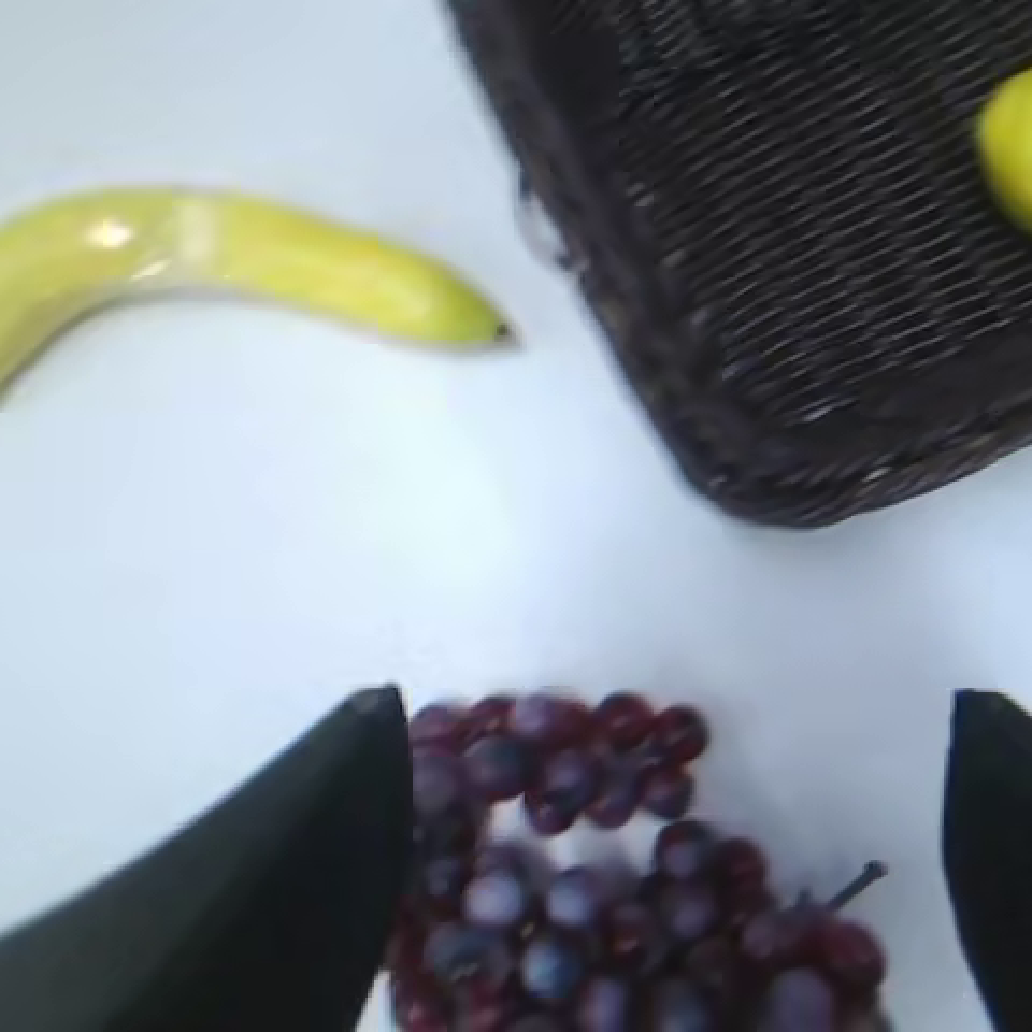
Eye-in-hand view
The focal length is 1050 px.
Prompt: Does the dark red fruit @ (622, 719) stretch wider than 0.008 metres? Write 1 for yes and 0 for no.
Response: 1

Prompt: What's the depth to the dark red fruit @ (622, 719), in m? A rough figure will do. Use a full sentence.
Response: The camera sees the dark red fruit @ (622, 719) at a depth of 0.33 metres.

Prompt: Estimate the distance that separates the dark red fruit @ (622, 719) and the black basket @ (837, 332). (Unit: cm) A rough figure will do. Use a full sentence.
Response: Measured in 3D, the distance from the dark red fruit @ (622, 719) to the black basket @ (837, 332) is 14 centimetres.

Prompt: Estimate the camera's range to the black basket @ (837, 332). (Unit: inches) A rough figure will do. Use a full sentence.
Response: From where the picture was taken, the black basket @ (837, 332) is about 14 inches away.

